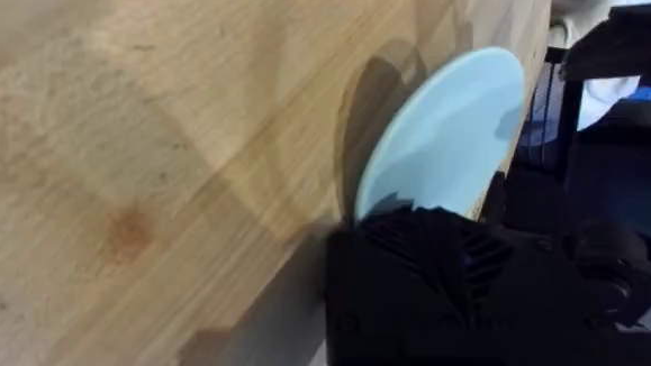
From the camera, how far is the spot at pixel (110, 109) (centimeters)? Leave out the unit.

8.2

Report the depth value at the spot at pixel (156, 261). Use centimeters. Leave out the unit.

9.7

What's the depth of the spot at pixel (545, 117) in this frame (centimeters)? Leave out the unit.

125.6

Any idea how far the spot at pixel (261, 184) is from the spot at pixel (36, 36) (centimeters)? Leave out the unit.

6.9

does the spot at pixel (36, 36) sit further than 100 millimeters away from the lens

No

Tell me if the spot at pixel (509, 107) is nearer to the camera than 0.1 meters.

No

